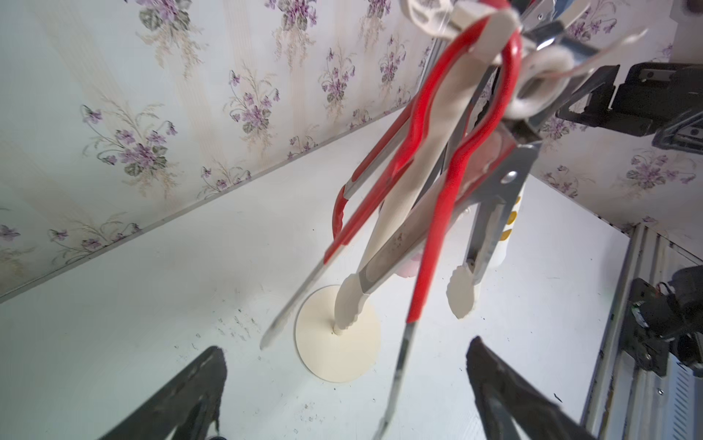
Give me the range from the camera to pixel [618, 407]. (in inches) Maybe 15.8 in.
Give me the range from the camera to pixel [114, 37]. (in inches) Maybe 12.1 in.
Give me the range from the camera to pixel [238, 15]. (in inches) Maybe 15.5 in.
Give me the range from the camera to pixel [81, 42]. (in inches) Maybe 11.4 in.
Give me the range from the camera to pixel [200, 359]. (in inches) Maybe 3.3 in.
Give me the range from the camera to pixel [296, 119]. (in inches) Maybe 23.6 in.
